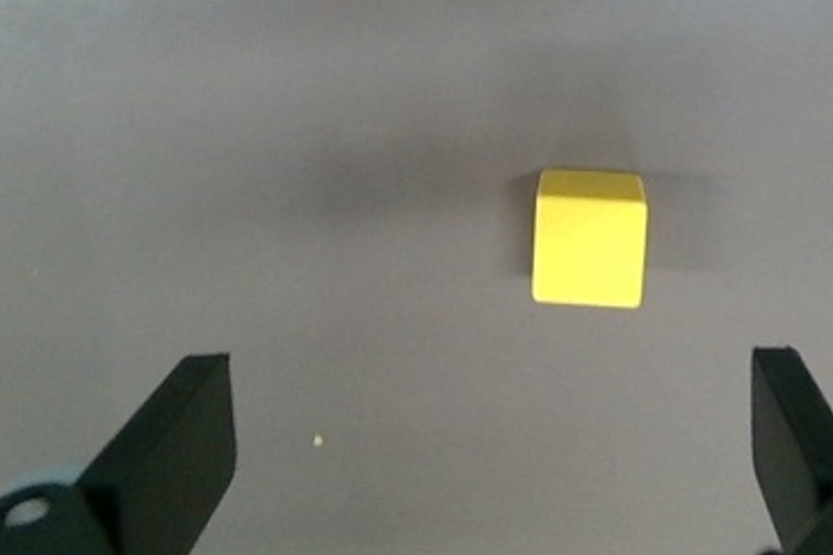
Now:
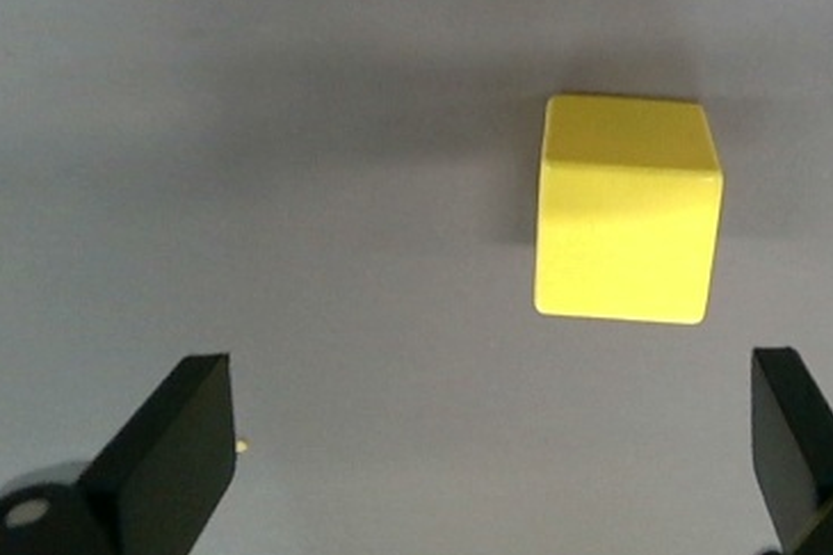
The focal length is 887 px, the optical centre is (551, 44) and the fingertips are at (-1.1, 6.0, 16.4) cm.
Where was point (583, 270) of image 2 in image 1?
[562, 268]
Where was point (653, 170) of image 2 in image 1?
[604, 200]
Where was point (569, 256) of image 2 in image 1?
[553, 259]
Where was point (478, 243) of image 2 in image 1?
[494, 266]
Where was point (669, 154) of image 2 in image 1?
[615, 191]
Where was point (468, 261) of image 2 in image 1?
[487, 275]
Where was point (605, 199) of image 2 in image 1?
[575, 218]
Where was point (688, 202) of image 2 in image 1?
[626, 220]
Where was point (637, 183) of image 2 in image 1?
[595, 208]
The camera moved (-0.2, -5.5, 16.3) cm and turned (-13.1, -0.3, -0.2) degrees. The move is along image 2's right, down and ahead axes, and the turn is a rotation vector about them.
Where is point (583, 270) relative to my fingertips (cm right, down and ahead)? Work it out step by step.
In image 1: (562, 268)
Lens distortion: small
Without the rotation = (562, 268) rotated by (13.1, 0.3, 0.2) degrees = (566, 61)
Disparity in y = 61 - 270 = -209 px
Pixels from centre = 61 - 44 = 17 px
Depth = (focal length · move down - pixels from centre · move ahead) / disparity = (887 · (-5.5) - 17 · 16.3) / (-209) = (-4878.5 - 277.1) / (-209) = -5155.6 / (-209) = 24.7 cm
Right of the camera = (x - centre x) · depth / focal length = (583 - 551) · 24.7 / 887 = 0.9 cm
Down from the camera = (y - centre y) · depth / focal length = (270 - 44) · 24.7 / 887 = 6.3 cm
From the fingertips = (right, down, depth) - fingertips = (0.9, 6.3, 24.7) - (-1.1, 6.0, 16.4) = (2.0, 0.3, 8.3) cm
Between the fingers? no
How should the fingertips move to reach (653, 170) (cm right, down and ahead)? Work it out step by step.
In image 1: (604, 200)
Lens distortion: small
Without the rotation = (604, 200) rotated by (13.1, 0.3, 0.2) degrees = (608, -4)
Disparity in y = -4 - 170 = -174 px
Pixels from centre = -4 - 44 = -48 px
Depth = (focal length · move down - pixels from centre · move ahead) / disparity = (887 · (-5.5) - (-48) · 16.3) / (-174) = (-4878.5 - (-782.4)) / (-174) = -4096.1 / (-174) = 23.5 cm
Right of the camera = (x - centre x) · depth / focal length = (653 - 551) · 23.5 / 887 = 2.7 cm
Down from the camera = (y - centre y) · depth / focal length = (170 - 44) · 23.5 / 887 = 3.3 cm
From the fingertips = (right, down, depth) - fingertips = (2.7, 3.3, 23.5) - (-1.1, 6.0, 16.4) = (3.8, -2.7, 7.1) cm
Between the fingers? no
